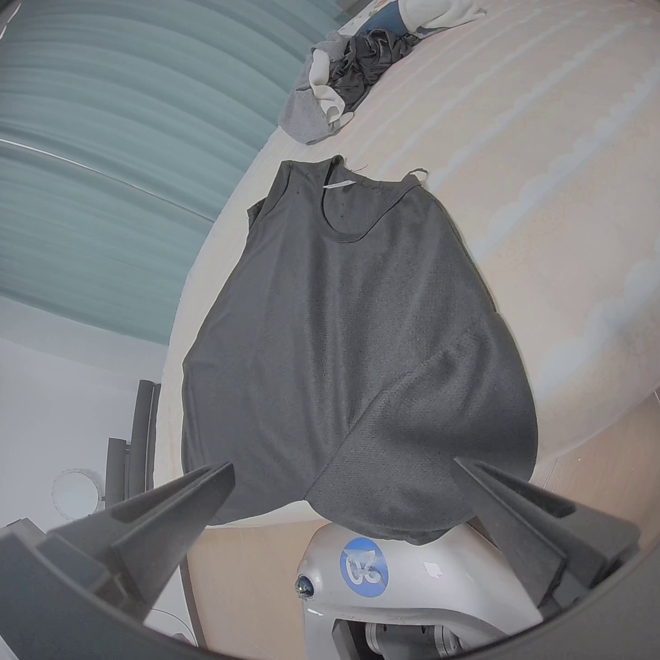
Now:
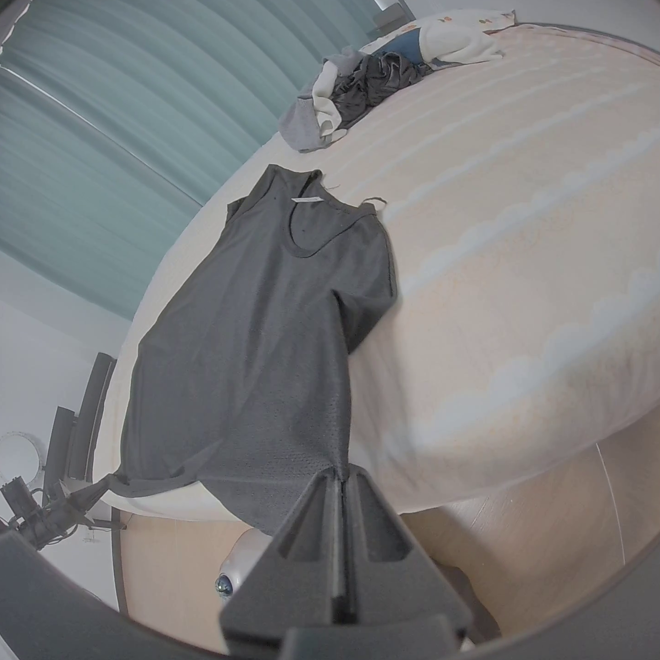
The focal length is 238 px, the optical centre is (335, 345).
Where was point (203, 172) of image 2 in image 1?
[207, 189]
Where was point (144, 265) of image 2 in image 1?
[169, 290]
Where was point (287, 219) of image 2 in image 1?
[319, 209]
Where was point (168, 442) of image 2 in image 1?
[237, 453]
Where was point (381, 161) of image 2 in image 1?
[404, 134]
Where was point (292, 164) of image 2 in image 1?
[304, 157]
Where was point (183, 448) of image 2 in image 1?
[256, 456]
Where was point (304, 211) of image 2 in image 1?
[336, 197]
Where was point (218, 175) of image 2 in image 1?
[222, 188]
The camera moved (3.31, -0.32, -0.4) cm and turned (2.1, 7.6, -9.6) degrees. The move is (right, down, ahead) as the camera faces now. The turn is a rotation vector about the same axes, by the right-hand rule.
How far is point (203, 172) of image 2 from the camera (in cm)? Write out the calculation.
In image 1: (207, 189)
Lens distortion: too large to triangulate
Estimated depth ~ 124.9 cm
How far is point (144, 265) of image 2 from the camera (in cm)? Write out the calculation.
In image 1: (169, 290)
Lens distortion: too large to triangulate
Estimated depth ~ 169.4 cm
